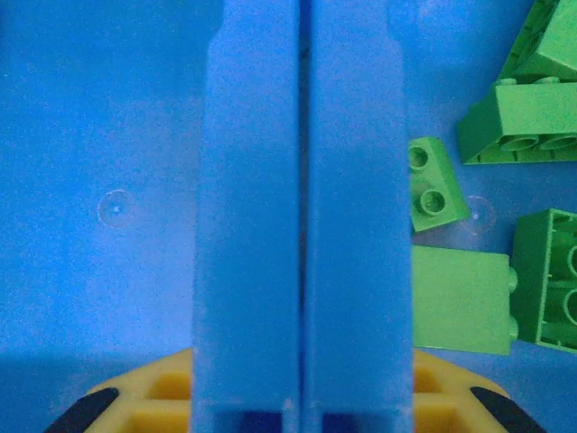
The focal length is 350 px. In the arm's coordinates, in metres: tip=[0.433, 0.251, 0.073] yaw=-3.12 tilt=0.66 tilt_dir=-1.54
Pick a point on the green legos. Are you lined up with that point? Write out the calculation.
Green legos: pixel (455, 298)
Going straight down, the gripper lands at: (293, 350)
Offset right in the image ≈ 0.049 m
Offset up in the image ≈ 0.012 m
Image right, in the arm's axes = (cos(yaw), sin(yaw)) = (cos(-3.12), sin(-3.12)) = (-1.000, -0.022)
Image up, in the arm's axes = (-sin(yaw), cos(yaw)) = (0.022, -1.000)
Move = offset right × image right + offset up × image up = 0.049 × (-1.000, -0.022) + 0.012 × (0.022, -1.000) = (-0.049, -0.013) m
Goal = tip + move = (0.433, 0.251) + (-0.049, -0.013) = (0.384, 0.238) m
Length of the move = √((-0.049)² + (-0.013)²) = 0.051 m
Lined up (within 0.02 m)? 0.051 ≥ 0.02, so no
